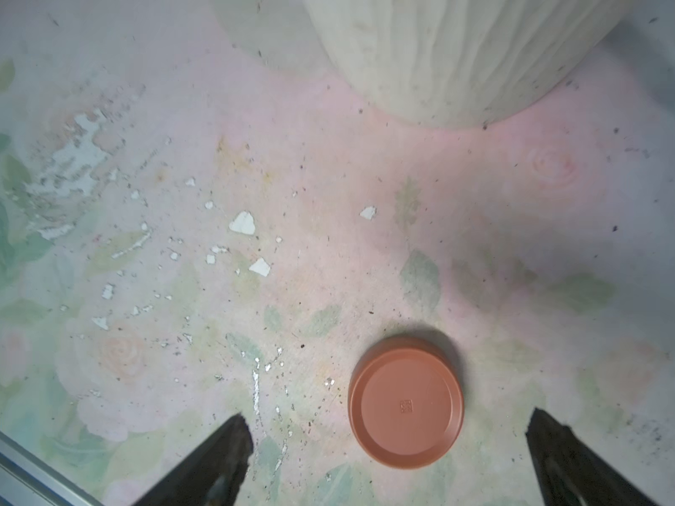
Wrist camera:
gripper axis vs the reddish-brown lid at (406, 397): inside 1 inch? no
Along the approach axis only, how far from the fingertips to the reddish-brown lid at (406, 397)? 3.0 inches
